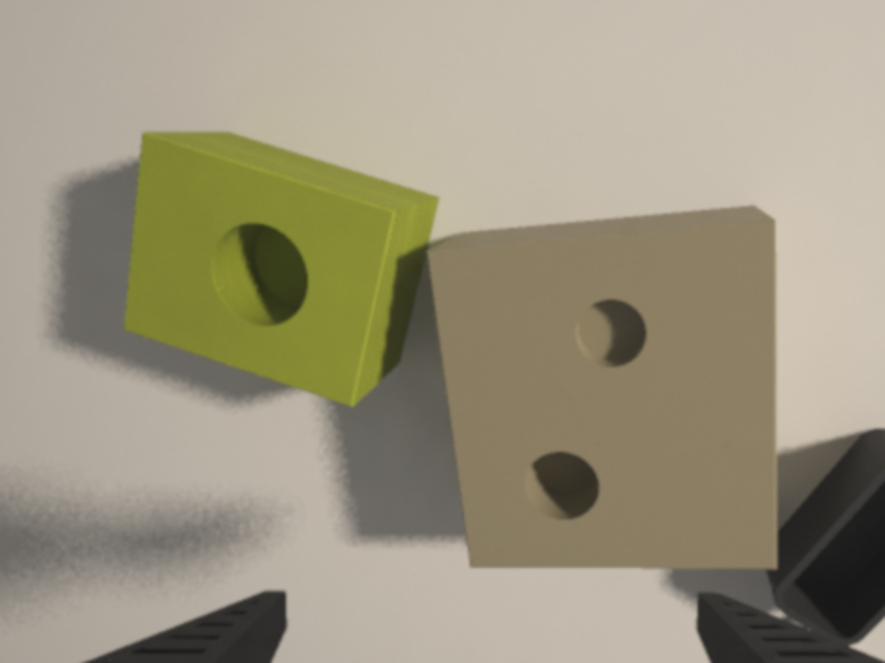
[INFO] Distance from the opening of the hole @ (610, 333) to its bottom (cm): 0.8
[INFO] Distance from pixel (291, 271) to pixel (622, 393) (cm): 12.5
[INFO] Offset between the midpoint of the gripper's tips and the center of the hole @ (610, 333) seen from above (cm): 4.5
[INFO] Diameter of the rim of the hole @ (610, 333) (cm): 2.1
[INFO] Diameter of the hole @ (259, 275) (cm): 3.3
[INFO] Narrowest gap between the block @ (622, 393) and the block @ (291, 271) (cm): 1.1
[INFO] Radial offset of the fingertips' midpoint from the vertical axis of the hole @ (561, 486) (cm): 1.3
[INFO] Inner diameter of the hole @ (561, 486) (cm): 2.5
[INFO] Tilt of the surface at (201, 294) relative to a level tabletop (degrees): 0
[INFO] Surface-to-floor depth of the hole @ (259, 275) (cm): 2.9
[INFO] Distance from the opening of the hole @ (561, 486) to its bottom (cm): 2.0
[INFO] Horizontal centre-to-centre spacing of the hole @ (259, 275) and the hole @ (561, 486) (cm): 11.8
